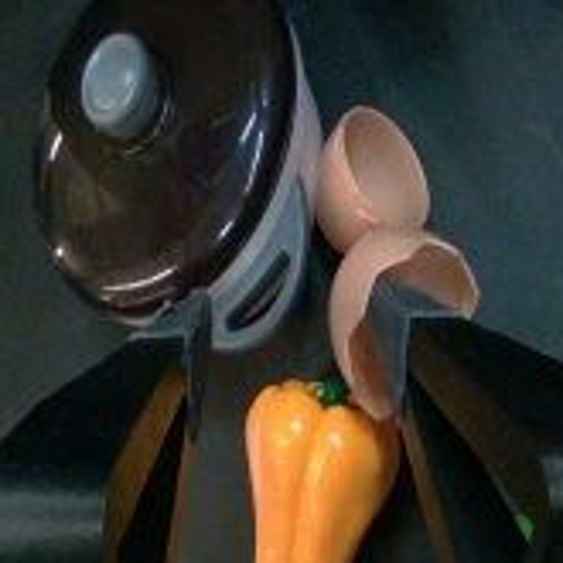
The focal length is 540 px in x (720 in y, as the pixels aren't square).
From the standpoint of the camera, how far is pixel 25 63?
336mm

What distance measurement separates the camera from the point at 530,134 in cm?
21.2

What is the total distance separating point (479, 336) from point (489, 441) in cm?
2.0

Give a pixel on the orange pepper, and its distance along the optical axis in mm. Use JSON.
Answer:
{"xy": [308, 493], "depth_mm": 177}

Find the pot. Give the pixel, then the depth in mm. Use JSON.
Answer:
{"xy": [168, 134], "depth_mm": 182}

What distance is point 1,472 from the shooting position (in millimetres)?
76

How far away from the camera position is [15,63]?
1.117 feet

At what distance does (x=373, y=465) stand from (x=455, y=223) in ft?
0.274

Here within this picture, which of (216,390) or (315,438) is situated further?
(216,390)

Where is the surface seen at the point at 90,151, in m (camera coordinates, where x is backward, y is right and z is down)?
(-0.190, -0.069, -0.035)

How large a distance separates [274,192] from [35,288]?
0.173 metres

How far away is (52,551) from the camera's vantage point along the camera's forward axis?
2.82 inches

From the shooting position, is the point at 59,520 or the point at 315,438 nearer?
the point at 59,520

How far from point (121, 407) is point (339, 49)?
197mm

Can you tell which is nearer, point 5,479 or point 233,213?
point 5,479

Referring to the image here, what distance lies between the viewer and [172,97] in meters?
0.184

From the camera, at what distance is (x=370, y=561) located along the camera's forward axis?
0.653 feet

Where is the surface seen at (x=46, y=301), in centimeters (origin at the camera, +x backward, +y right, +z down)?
(-28.4, -12.6, 0.8)

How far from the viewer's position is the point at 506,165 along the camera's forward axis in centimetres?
21.2
